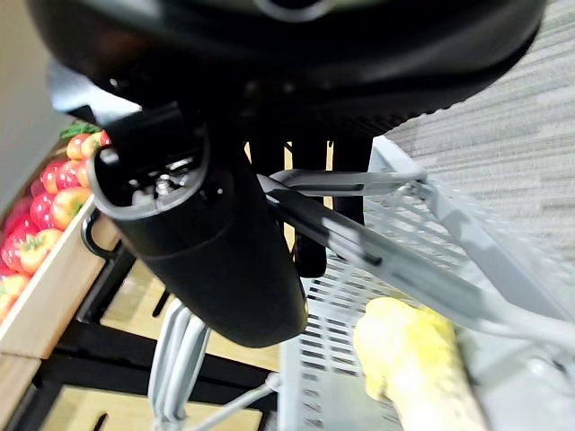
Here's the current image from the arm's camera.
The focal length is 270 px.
Of point (367, 301) and point (433, 294), the shallower in depth is point (433, 294).
The offset in depth of point (20, 290) relative to point (170, 319) is 222mm.
The distance separating point (367, 301) and point (438, 153) is roughly 664mm.
Measured from the camera, point (488, 96) is 785mm away.
With point (14, 315) set to zero depth, point (438, 153) sits at 463mm.
The segment joining point (433, 294) and point (488, 96) has a length of 970mm.
